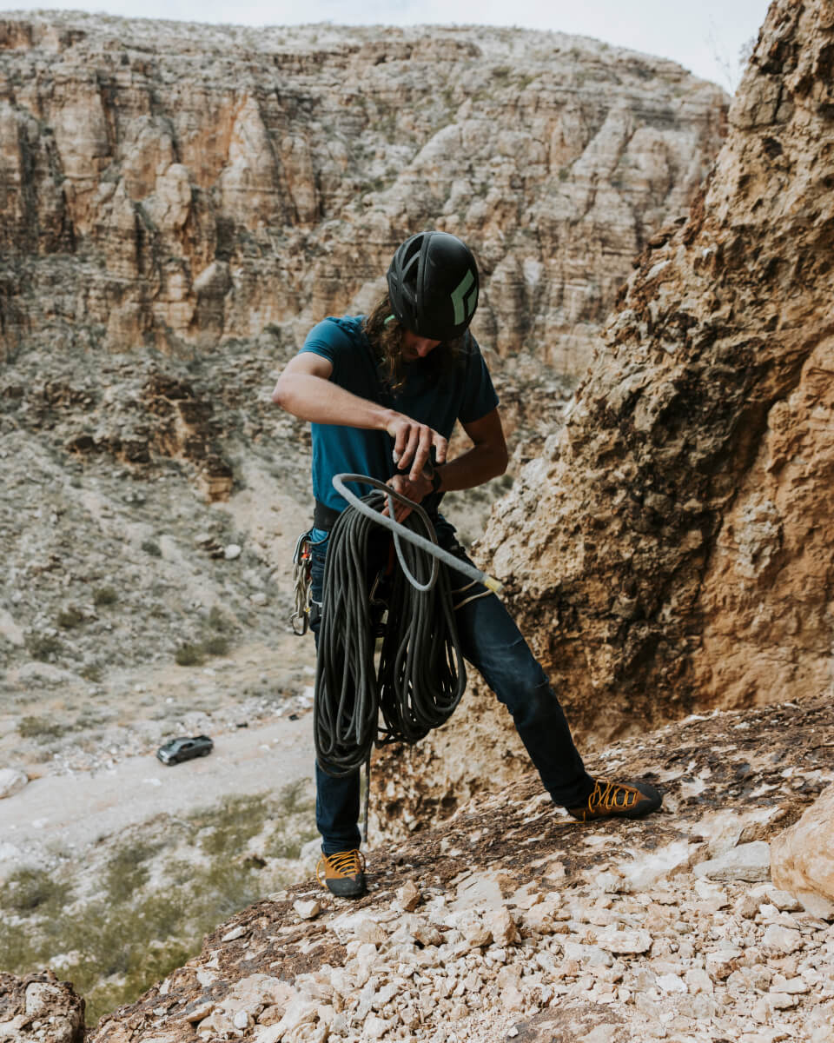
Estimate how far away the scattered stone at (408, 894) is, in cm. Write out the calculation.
Edge pixels: (399, 906), (418, 889)
Physical span ~ 8.3 cm
Span in the image = sqrt((418 - 399)**2 + (906 - 889)**2) = 25 px
Focal length ~ 800 px
Depth = focal length * physical span / span in the image = 800 * 8.3 / 25 = 265.6 cm
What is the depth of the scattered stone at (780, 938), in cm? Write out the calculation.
Edge pixels: (761, 941), (803, 941)
Physical span ~ 9.8 cm
Span in the image = 803 - 761 = 42 px
Depth = focal length * physical span / span in the image = 800 * 9.8 / 42 = 186.7 cm
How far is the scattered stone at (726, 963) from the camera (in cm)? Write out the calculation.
Edge pixels: (705, 963), (739, 963)
Physical span ~ 7.9 cm
Span in the image = 739 - 705 = 34 px
Depth = focal length * physical span / span in the image = 800 * 7.9 / 34 = 185.9 cm
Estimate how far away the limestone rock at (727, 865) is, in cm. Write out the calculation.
Edge pixels: (693, 868), (769, 868)
Physical span ~ 21.5 cm
Span in the image = 769 - 693 = 76 px
Depth = focal length * physical span / span in the image = 800 * 21.5 / 76 = 226.3 cm
